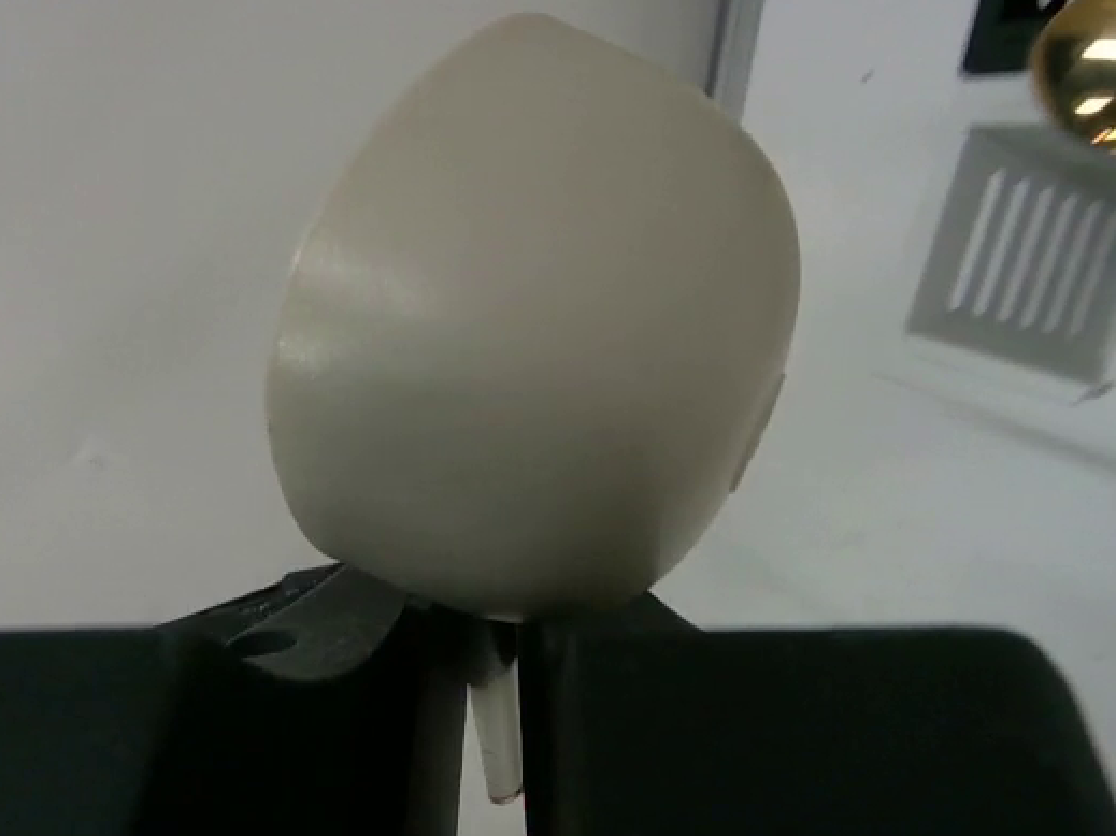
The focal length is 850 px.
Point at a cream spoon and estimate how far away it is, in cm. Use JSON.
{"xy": [534, 325], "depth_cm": 7.9}
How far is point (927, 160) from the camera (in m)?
0.467
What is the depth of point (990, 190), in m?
0.293
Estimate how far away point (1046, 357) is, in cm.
30.6
